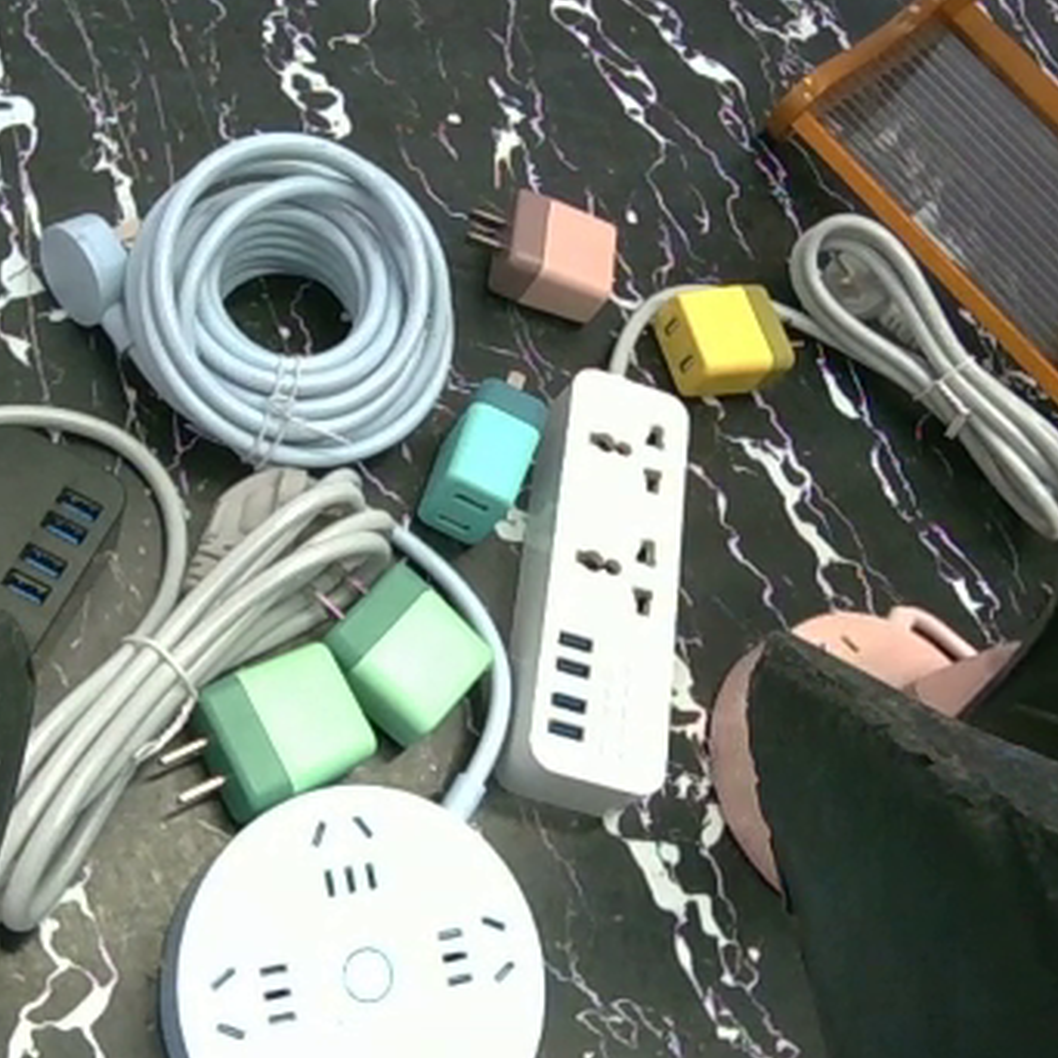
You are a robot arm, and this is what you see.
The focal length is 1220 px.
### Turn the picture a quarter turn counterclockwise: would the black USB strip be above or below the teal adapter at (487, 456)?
below

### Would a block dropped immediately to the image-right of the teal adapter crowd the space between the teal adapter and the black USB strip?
no

